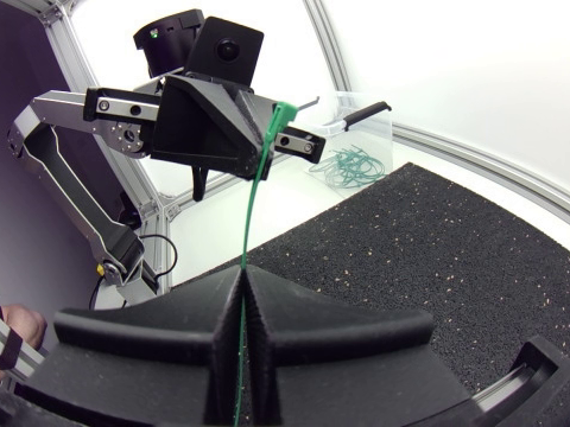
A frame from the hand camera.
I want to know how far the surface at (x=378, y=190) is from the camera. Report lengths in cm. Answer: 53.8
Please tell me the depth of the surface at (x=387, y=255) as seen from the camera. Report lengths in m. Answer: 0.397
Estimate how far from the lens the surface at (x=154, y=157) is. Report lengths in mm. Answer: 135
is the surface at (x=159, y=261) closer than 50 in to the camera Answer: Yes
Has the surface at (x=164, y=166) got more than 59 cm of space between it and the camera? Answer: Yes
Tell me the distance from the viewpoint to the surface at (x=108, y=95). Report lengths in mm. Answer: 125
